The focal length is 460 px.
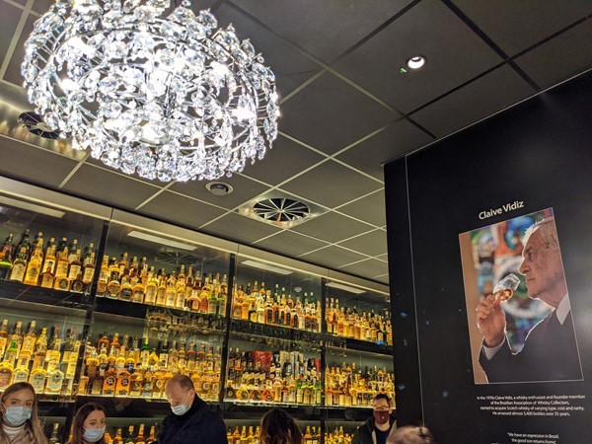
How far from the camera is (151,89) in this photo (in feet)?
5.22

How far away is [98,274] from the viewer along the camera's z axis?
3.76m

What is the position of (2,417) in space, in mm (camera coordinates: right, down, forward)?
(-1609, 1074, 2508)

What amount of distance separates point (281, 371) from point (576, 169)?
3602 mm

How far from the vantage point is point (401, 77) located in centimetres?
239

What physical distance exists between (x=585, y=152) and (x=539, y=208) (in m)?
0.32

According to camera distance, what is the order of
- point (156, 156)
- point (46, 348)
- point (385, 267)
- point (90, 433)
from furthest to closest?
point (385, 267)
point (46, 348)
point (90, 433)
point (156, 156)

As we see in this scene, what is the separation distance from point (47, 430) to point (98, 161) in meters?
2.00

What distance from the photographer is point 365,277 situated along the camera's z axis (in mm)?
5738

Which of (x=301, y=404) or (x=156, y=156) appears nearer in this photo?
(x=156, y=156)

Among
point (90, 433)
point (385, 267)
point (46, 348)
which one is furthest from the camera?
point (385, 267)

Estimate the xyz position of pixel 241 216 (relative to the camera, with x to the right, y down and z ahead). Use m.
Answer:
(-0.49, -0.05, 4.11)

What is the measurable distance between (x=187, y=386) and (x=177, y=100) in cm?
199

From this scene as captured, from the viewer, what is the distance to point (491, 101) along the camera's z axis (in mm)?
2525

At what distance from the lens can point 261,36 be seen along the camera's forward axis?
7.05ft

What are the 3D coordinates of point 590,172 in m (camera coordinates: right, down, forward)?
(1.35, -0.23, 2.10)

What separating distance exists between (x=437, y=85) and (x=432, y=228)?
0.81 m

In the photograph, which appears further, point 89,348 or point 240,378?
point 240,378

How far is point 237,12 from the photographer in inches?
79.8

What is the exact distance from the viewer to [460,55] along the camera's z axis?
87.7 inches

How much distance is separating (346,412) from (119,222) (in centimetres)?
314

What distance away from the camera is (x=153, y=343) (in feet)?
13.7
